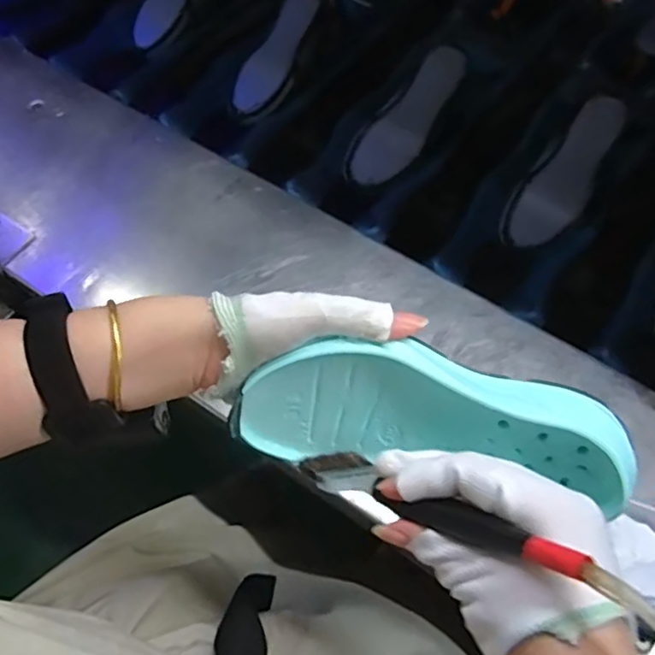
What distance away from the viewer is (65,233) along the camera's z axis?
61.5 centimetres

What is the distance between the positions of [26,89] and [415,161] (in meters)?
0.46

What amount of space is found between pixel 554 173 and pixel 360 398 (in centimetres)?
44.8

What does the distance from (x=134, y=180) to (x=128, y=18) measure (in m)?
0.33

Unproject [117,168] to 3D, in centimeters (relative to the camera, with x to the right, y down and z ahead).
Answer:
(-22.1, -16.8, 64.6)

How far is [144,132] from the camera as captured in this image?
2.195ft

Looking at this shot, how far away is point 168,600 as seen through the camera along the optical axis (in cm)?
43.5

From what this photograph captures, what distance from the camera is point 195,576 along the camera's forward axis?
1.589 ft

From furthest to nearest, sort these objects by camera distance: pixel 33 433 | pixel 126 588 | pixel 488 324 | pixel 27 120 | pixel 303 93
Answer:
1. pixel 303 93
2. pixel 27 120
3. pixel 488 324
4. pixel 126 588
5. pixel 33 433

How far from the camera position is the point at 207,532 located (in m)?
0.59

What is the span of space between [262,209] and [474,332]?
0.813 feet

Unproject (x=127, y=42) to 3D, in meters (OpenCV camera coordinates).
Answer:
(-0.269, -0.384, 0.825)

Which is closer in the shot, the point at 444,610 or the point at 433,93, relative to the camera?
the point at 444,610

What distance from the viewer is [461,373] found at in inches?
12.89

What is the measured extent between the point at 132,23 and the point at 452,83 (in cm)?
44.3

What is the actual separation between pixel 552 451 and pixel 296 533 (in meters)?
0.42

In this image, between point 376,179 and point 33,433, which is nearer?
point 33,433

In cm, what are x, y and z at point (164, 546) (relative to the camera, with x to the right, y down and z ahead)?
(-14.1, 19.0, 53.2)

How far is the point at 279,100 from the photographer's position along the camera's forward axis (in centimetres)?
75.2

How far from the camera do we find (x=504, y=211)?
67.6 cm

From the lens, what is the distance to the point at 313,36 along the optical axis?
30.14 inches

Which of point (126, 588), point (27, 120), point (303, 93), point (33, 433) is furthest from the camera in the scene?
point (303, 93)

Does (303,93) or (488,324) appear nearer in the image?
(488,324)
